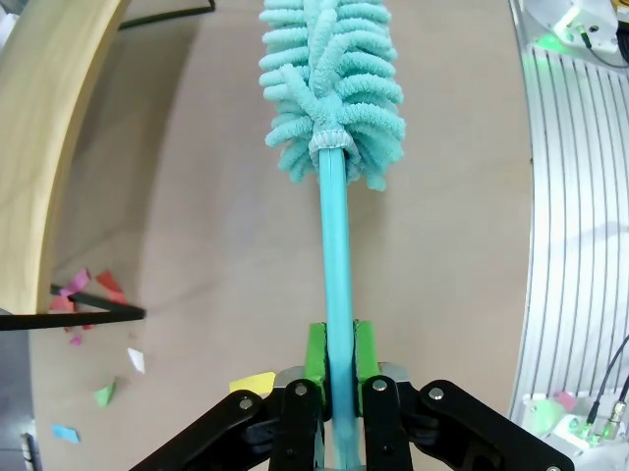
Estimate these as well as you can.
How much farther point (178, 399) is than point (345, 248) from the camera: 8.3 inches.
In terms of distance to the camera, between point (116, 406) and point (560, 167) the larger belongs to point (560, 167).
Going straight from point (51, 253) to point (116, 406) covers 9.1 inches.
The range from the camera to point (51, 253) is 8.3 inches.
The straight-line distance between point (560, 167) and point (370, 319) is 16.1 inches.
